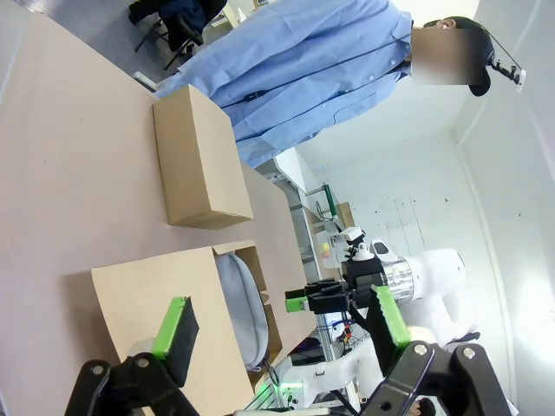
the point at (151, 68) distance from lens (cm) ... 201.0
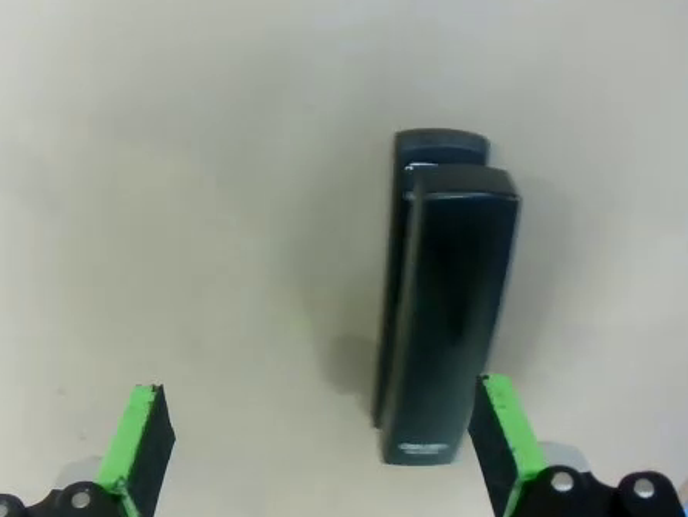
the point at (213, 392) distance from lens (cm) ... 22.5
